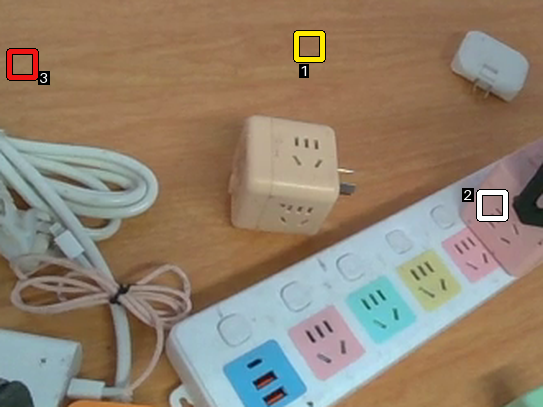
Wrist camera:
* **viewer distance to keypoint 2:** 40.1 centimeters
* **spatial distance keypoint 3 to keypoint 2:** 32.9 centimeters
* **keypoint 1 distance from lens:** 53.0 centimeters
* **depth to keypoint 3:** 45.1 centimeters
